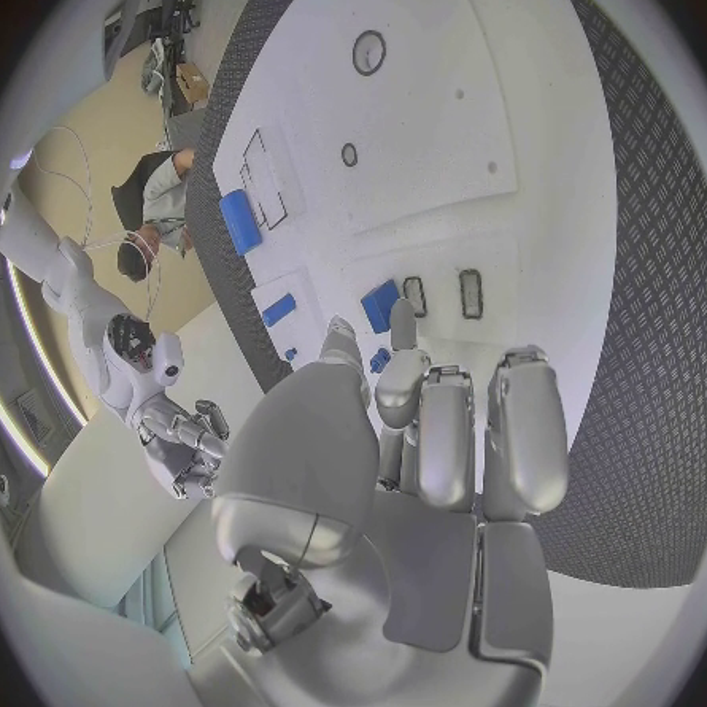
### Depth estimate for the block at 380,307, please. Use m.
It's 0.131m away.

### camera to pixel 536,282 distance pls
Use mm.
I'd say 81mm.

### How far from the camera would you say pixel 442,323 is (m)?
I'd estimate 0.126m.

